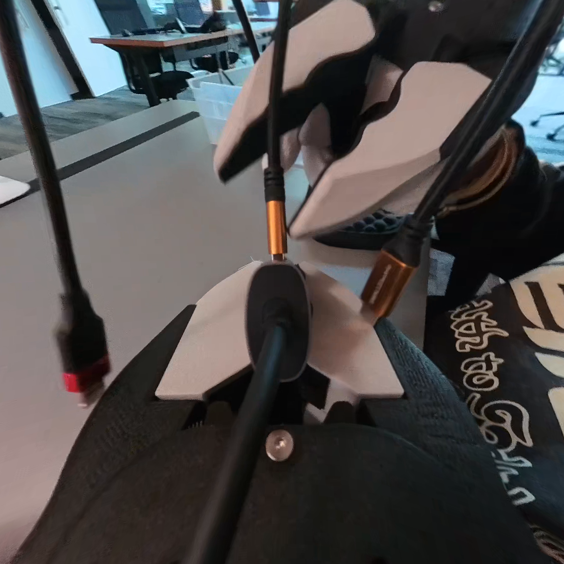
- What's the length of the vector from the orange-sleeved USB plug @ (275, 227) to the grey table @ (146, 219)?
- 11.9 in
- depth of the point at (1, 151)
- 93.0 in
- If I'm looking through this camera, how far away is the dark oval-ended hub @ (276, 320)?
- 2.4 in
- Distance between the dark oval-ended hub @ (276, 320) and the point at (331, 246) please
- 9.0 in
